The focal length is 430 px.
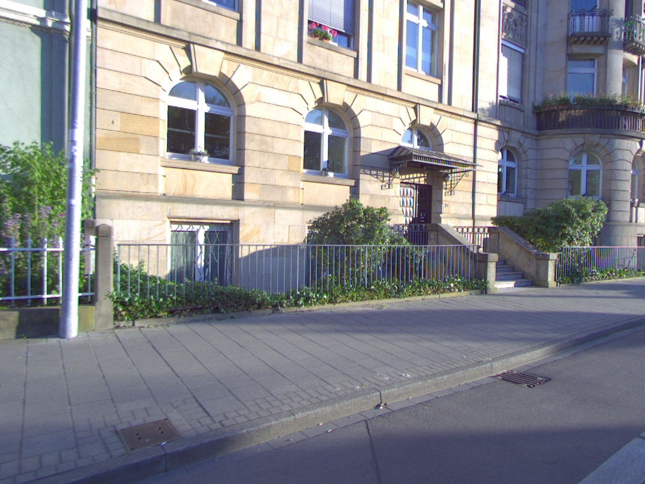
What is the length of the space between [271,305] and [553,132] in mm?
15143

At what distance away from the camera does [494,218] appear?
1394 cm

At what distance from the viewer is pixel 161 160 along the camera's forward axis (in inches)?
379

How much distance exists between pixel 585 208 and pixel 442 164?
4.45 metres

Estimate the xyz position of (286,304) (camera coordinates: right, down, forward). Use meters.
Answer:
(-0.59, 0.99, 7.15)

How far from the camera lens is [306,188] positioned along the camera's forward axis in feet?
38.5

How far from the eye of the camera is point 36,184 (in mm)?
6814

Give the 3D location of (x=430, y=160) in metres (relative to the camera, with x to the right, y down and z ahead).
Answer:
(3.61, -2.63, 14.37)

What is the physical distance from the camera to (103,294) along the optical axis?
224 inches

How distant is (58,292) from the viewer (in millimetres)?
5577

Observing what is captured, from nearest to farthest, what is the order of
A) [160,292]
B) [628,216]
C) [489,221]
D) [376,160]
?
1. [160,292]
2. [376,160]
3. [489,221]
4. [628,216]

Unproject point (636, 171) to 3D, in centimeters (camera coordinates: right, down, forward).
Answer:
(1364, -293, 1829)

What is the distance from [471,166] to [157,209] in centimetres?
1075

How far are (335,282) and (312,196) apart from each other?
14.6 ft

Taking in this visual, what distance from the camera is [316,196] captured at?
11.9 m

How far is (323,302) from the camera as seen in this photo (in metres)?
7.54

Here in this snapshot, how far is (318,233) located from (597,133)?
46.1 ft

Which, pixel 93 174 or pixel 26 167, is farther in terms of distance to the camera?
pixel 93 174

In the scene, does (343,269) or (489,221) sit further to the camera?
(489,221)

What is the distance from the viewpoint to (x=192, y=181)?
10.1 m

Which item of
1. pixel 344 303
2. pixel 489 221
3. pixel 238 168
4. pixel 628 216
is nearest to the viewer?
pixel 344 303

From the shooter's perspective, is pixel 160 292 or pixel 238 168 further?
pixel 238 168

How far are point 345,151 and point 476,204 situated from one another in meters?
5.67
